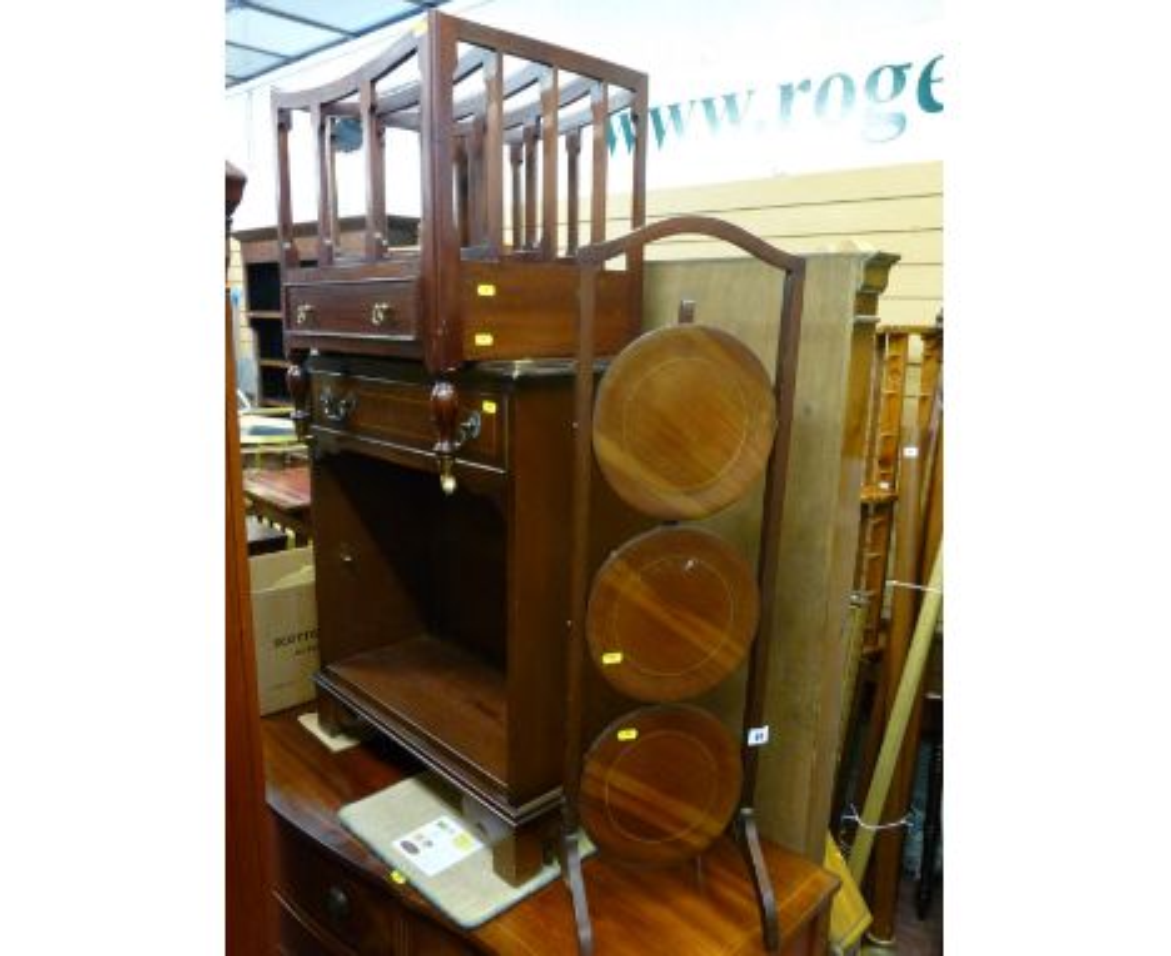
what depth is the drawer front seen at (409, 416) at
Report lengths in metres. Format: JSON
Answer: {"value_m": 1.388}
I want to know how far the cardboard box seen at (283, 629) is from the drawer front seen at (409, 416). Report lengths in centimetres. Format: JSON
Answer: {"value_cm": 64.6}
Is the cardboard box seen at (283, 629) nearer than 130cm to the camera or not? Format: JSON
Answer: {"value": false}
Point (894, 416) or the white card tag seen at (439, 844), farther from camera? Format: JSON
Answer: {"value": "point (894, 416)"}
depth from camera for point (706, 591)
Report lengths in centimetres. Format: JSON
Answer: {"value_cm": 124.5}
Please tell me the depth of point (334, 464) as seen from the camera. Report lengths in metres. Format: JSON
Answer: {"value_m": 1.666}
